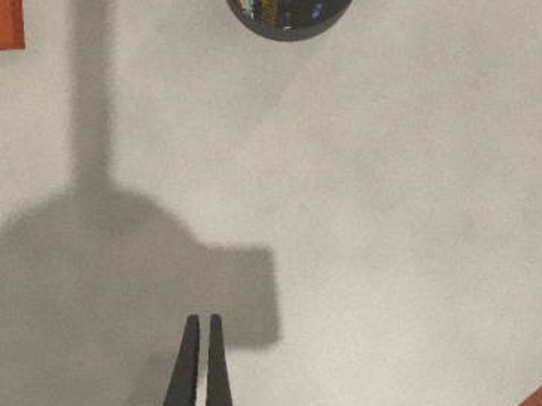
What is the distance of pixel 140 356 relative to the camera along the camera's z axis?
0.557 feet

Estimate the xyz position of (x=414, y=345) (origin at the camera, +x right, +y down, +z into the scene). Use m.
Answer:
(0.054, 0.054, 0.173)

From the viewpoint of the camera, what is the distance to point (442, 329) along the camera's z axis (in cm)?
17.3

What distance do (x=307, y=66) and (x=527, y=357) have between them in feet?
0.45

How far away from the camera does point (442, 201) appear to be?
0.558ft

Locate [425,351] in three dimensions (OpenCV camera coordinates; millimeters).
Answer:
(58, 56, 174)

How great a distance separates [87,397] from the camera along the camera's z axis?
0.558 ft

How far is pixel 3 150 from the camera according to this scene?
16.2cm

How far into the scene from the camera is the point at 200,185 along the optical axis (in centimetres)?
16.6

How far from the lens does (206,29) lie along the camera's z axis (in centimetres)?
16.2

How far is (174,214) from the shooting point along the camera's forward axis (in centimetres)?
16.6

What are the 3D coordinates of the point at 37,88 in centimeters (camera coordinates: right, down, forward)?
(-8.7, -4.3, 16.1)

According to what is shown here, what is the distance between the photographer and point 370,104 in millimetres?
166
